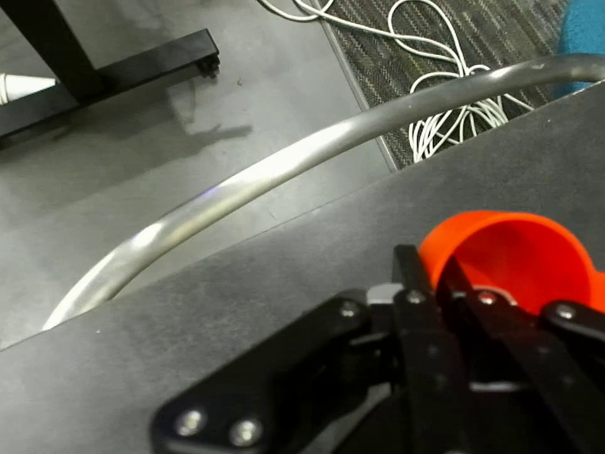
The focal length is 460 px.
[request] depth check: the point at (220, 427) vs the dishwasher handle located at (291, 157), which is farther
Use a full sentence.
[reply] Of the point at (220, 427) and the dishwasher handle located at (291, 157), the more distant from the viewpoint is the dishwasher handle located at (291, 157).
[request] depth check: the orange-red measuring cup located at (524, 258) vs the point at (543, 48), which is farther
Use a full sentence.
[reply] Of the orange-red measuring cup located at (524, 258) and the point at (543, 48), the more distant from the viewpoint is the point at (543, 48).
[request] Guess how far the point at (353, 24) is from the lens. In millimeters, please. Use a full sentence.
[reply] In this image, the depth of the point at (353, 24) is roughly 1212 mm.
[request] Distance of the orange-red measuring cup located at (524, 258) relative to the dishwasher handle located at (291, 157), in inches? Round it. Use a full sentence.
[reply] From the dishwasher handle located at (291, 157) to the orange-red measuring cup located at (524, 258) it is 8 in.
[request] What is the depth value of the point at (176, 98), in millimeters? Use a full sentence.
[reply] The point at (176, 98) is at a depth of 1112 mm.
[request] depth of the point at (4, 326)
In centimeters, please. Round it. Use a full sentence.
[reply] The camera sees the point at (4, 326) at a depth of 100 cm.
